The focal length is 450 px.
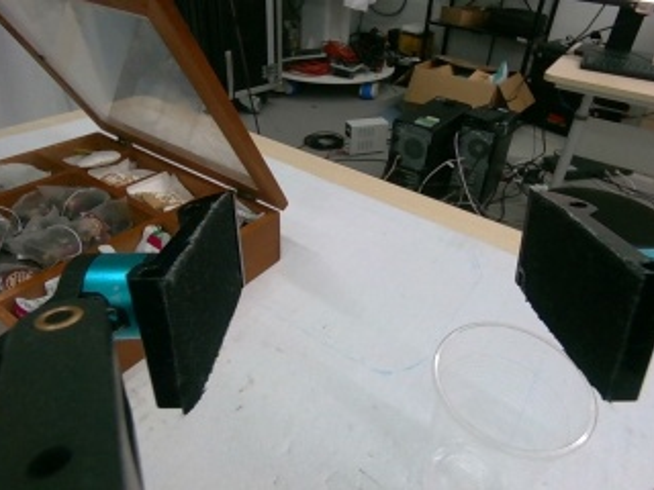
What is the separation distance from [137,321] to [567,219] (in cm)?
8.4

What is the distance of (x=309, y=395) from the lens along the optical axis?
0.290 m

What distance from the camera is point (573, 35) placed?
8.788 feet

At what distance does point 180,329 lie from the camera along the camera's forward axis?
7.8 cm

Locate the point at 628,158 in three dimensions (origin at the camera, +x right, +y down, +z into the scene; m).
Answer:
(1.089, -0.314, 1.548)

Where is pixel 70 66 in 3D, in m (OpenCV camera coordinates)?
(-0.219, -0.153, 0.387)

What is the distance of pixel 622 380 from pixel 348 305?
0.287 m

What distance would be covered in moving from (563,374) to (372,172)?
189.3cm

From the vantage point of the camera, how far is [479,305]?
36.5cm

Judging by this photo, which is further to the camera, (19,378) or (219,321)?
(219,321)

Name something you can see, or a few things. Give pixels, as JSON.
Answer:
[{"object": "clear plastic cup", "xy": [514, 401]}]

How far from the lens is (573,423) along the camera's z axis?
222mm

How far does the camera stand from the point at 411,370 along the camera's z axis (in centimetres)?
30.8

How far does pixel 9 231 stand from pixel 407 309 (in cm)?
30.8

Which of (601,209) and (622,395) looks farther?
(601,209)

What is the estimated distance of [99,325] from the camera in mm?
68

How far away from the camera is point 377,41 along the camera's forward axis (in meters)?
3.077

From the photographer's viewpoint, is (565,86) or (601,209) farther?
(565,86)
